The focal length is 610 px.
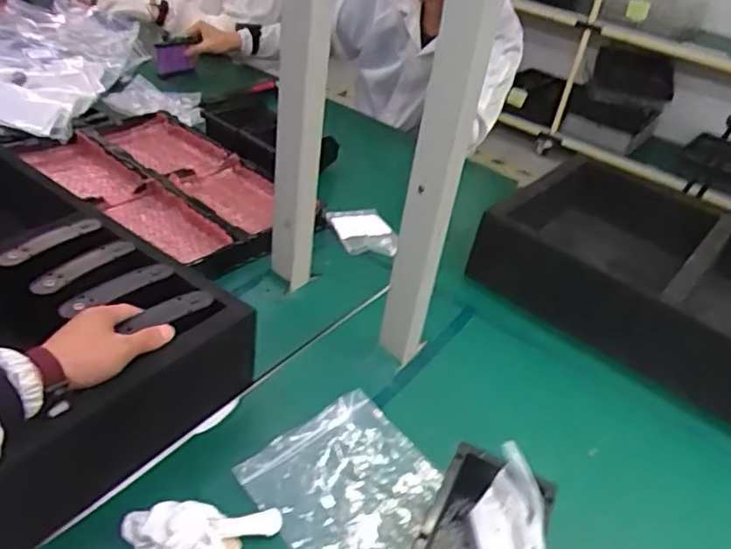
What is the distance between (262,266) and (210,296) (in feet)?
0.858

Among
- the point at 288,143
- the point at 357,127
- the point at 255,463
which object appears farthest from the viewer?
the point at 357,127

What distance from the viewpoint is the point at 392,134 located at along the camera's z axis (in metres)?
1.575

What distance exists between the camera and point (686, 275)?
875mm

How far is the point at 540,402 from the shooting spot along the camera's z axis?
777mm

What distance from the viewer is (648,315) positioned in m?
0.823

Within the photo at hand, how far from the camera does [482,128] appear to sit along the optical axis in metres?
1.380

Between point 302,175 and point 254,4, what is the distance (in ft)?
4.200

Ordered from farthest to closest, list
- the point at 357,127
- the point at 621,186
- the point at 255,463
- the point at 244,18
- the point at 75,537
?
the point at 244,18 → the point at 357,127 → the point at 621,186 → the point at 255,463 → the point at 75,537

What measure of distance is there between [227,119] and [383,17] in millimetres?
525

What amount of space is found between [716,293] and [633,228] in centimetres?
19.0

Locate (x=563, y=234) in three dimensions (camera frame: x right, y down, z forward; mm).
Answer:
(367, -74, 1134)

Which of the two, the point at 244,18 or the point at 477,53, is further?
the point at 244,18

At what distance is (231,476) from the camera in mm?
619

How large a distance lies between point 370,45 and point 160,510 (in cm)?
138.0

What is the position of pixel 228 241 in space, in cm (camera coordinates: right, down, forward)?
(-21.5, -5.1, 96.0)

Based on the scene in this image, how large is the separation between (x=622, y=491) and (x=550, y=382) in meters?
0.159

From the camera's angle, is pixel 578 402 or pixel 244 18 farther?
pixel 244 18

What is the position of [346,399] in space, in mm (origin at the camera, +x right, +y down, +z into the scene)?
(-22, 146, 718)

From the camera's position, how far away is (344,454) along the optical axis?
2.181 ft

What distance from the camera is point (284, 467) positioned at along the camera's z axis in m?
0.637

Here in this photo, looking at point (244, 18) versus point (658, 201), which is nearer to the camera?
point (658, 201)

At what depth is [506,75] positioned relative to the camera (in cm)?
135.0
